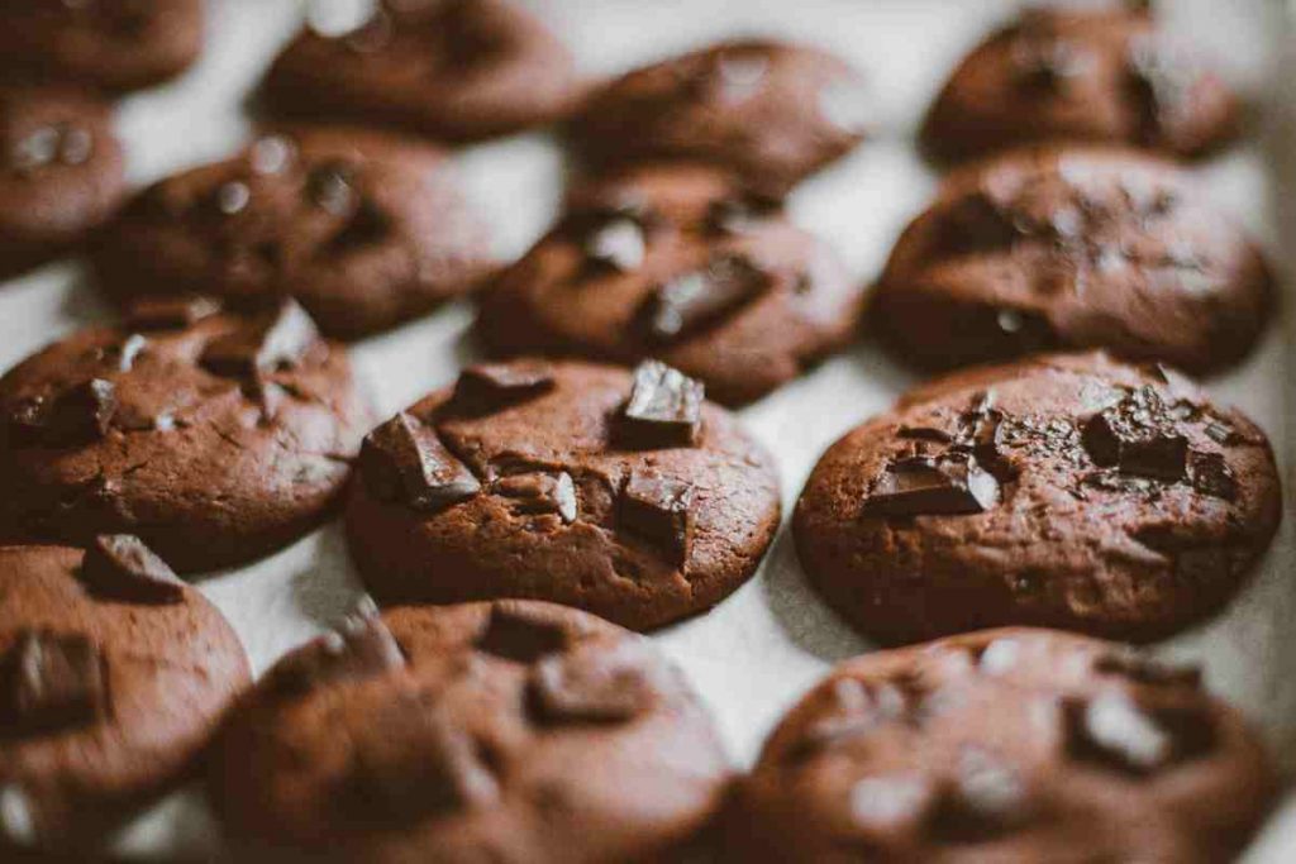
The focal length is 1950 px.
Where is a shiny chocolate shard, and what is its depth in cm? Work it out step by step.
Location: (414, 467)
Edges: (365, 440), (472, 496)
Span in the image = √((472 - 365)² + (496 - 440)²) = 121 px
True span ≈ 1.9 cm
Depth = focal length · true span / span in the image = 1950 · 1.9 / 121 = 30.6 cm
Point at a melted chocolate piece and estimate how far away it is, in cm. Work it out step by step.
Location: (703, 297)
Edges: (644, 325), (761, 268)
Span in the image = √((761 - 644)² + (325 - 268)²) = 130 px
True span ≈ 2.3 cm
Depth = focal length · true span / span in the image = 1950 · 2.3 / 130 = 34.5 cm
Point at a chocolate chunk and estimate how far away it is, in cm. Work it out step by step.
Location: (932, 487)
Edges: (868, 495), (996, 481)
Span in the image = √((996 - 868)² + (495 - 481)²) = 129 px
True span ≈ 2.0 cm
Depth = focal length · true span / span in the image = 1950 · 2.0 / 129 = 30.2 cm
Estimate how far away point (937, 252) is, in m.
0.35
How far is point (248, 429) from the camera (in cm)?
31.7
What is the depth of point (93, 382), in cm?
31.5
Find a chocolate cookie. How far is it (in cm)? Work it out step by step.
Location: (1042, 505)
Edges: (794, 525), (1276, 482)
Span in the image = √((1276 - 794)² + (525 - 482)²) = 484 px
True span ≈ 7.4 cm
Depth = focal length · true span / span in the image = 1950 · 7.4 / 484 = 29.8 cm
